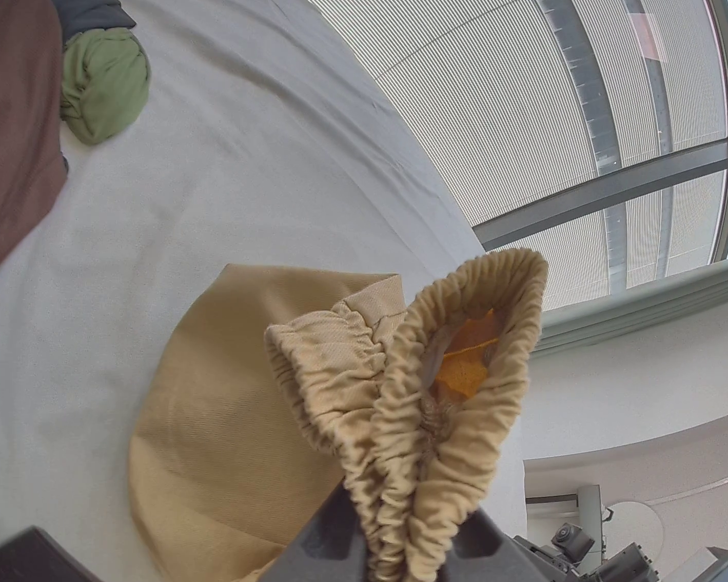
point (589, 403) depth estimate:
51.9 in
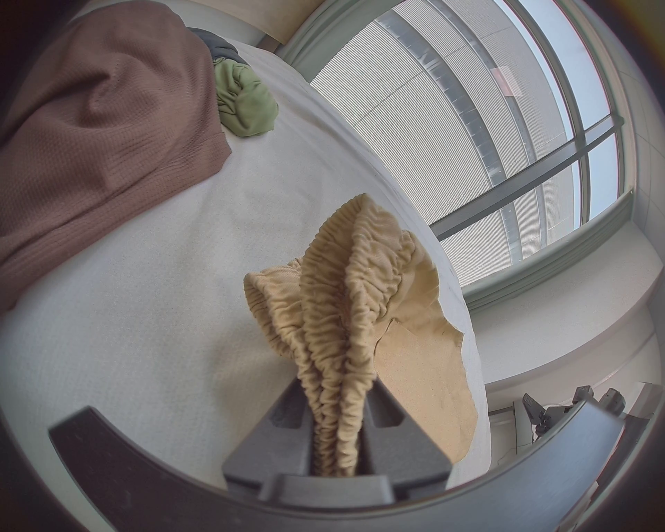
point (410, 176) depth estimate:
43.1 in
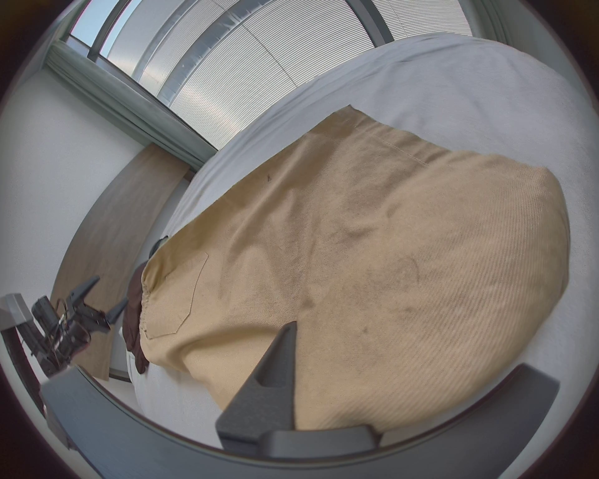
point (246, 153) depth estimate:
15.4 in
